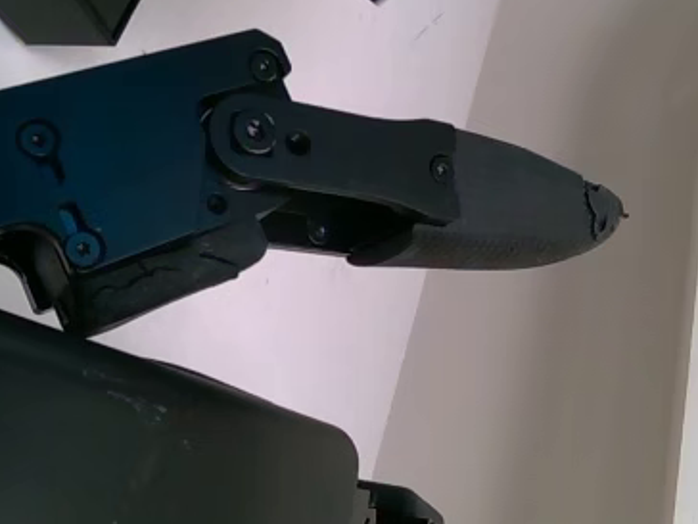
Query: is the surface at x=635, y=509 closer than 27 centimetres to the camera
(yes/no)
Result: No
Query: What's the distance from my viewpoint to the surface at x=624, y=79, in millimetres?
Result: ~853 millimetres
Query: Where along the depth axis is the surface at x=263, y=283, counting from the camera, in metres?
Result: ~0.436 metres
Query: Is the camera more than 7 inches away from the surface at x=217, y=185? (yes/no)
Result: No
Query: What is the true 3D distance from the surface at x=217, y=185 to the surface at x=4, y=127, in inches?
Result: ~0.9 inches
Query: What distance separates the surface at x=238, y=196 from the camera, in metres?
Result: ~0.088 metres
